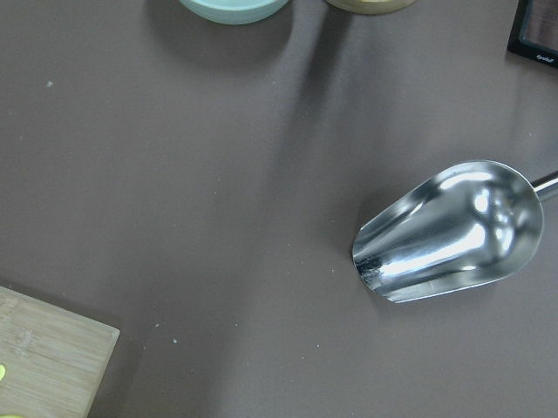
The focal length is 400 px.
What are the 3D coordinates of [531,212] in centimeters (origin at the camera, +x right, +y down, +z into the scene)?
(20.0, 0.4, 32.1)

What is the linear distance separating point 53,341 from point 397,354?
275mm

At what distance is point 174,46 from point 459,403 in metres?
0.39

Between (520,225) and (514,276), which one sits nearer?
(520,225)

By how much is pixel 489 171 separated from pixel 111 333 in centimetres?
32.5

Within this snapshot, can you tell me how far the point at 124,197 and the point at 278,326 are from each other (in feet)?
0.56

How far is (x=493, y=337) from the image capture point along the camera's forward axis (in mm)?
344

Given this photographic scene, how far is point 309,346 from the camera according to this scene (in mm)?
335

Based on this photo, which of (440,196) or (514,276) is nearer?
(440,196)

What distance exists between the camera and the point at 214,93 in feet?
1.18

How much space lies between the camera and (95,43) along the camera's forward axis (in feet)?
1.17

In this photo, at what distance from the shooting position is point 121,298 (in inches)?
13.04

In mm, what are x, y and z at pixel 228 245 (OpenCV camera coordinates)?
(-44, 32, 342)

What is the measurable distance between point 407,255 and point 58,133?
1.025ft

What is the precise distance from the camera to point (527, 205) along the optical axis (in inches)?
12.61

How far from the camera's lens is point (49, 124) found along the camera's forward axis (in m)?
0.35

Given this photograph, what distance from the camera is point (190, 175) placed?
0.35 meters

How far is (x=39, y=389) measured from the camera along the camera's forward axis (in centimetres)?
30.3

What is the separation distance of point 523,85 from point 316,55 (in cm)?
19.5

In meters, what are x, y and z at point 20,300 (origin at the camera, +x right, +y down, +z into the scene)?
(-0.202, 0.072, 0.312)
